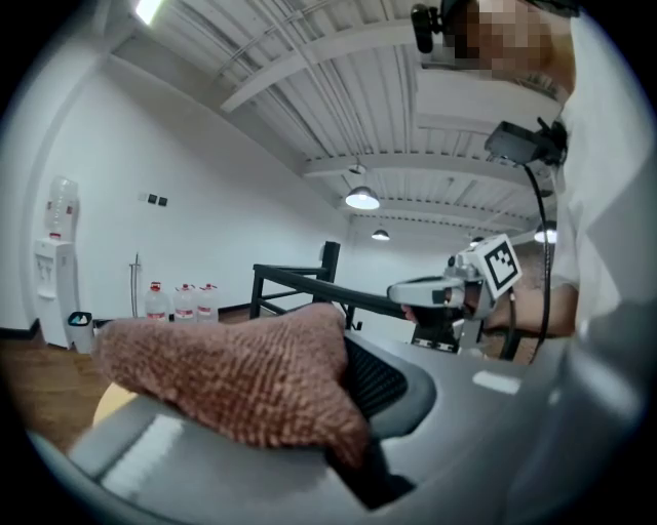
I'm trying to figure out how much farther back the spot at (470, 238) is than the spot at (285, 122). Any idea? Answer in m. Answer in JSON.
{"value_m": 2.0}

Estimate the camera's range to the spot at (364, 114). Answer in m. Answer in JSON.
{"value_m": 1.4}

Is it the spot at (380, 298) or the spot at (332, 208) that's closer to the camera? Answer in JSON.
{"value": "spot at (380, 298)"}

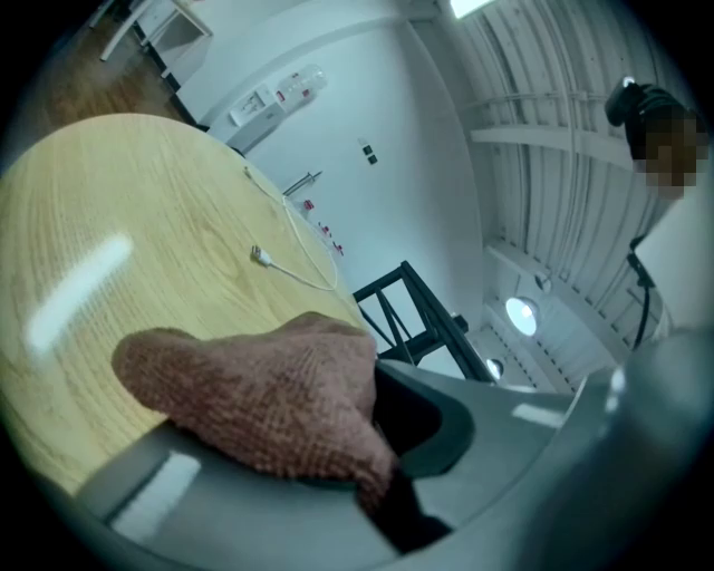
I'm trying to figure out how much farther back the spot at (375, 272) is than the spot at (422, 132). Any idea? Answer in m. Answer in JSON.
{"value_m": 0.9}

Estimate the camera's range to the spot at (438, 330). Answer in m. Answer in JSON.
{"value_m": 0.6}

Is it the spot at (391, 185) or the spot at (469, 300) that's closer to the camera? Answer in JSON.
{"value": "spot at (391, 185)"}

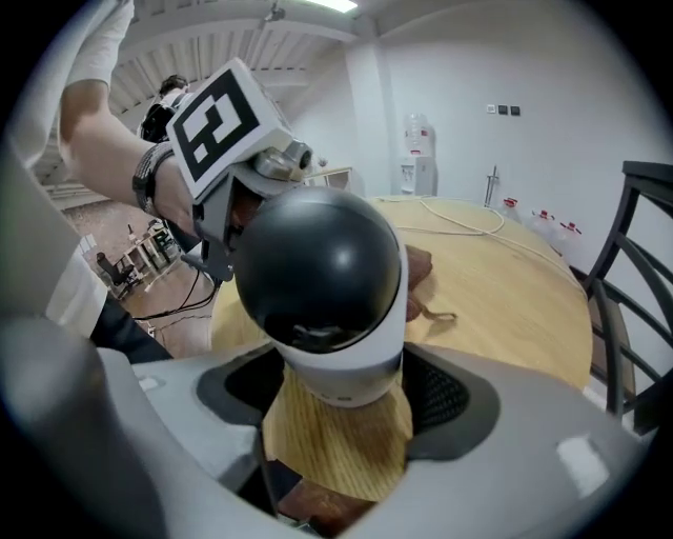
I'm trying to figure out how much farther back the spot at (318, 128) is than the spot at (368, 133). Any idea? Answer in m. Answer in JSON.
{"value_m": 0.8}

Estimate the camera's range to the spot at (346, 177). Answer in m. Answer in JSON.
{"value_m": 2.8}

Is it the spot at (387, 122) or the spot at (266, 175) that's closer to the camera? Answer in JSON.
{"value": "spot at (266, 175)"}

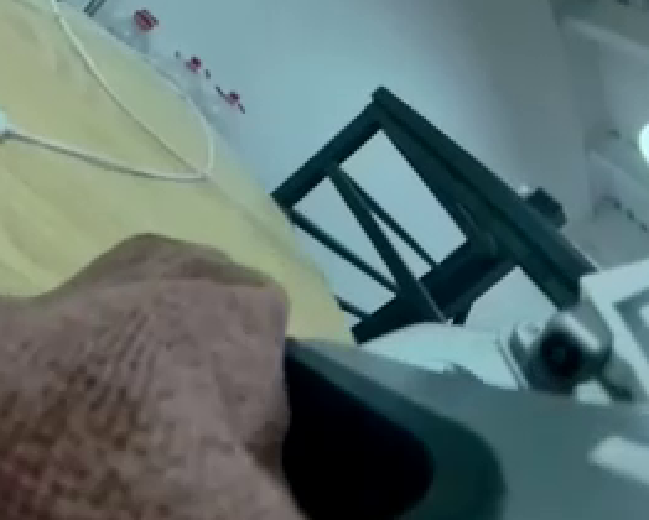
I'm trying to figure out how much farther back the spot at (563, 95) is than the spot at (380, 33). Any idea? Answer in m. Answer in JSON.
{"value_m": 0.9}

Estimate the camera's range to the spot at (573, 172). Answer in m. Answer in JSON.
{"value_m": 3.5}

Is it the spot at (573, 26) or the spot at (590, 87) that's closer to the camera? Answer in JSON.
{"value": "spot at (573, 26)"}

